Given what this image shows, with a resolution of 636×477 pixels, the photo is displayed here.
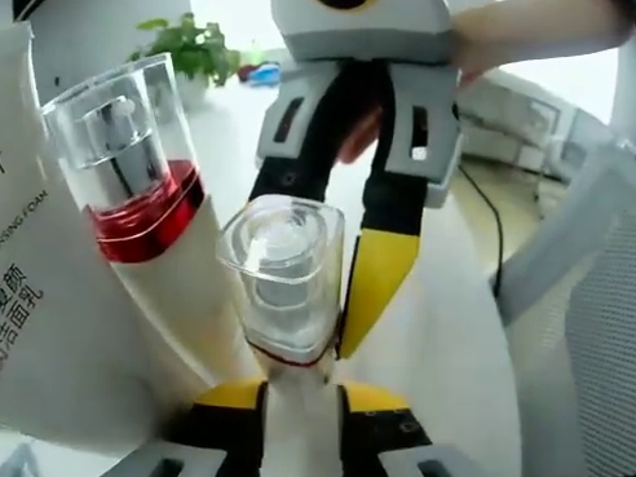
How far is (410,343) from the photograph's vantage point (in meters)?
0.168

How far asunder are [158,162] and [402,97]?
0.318 feet

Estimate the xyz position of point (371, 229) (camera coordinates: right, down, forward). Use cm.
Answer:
(1.8, -0.3, 9.1)

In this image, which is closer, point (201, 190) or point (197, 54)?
point (201, 190)

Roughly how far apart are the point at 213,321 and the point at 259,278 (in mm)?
45

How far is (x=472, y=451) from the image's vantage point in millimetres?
106

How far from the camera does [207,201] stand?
8.6cm

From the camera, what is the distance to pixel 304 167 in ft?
0.358

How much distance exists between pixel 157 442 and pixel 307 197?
10.4cm

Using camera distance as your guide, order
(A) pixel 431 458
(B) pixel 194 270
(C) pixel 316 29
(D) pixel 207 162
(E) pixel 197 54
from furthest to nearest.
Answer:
1. (E) pixel 197 54
2. (D) pixel 207 162
3. (C) pixel 316 29
4. (B) pixel 194 270
5. (A) pixel 431 458

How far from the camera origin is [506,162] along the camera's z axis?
2.008 m

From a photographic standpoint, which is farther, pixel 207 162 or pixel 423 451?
pixel 207 162

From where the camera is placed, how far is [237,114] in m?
0.599

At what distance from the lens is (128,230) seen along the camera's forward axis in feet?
0.191

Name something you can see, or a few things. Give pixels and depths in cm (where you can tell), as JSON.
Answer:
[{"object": "taller pump bottle", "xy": [135, 177], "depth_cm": 6.0}, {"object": "small white bottle", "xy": [281, 274], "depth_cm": 6.2}, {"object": "potted plant", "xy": [186, 48], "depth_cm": 55.6}, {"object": "grey mesh chair", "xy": [626, 339]}]

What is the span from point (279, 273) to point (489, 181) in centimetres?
246.1

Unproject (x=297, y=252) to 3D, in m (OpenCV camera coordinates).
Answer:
(-0.005, 0.003, 0.065)

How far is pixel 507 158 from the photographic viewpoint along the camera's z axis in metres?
1.975
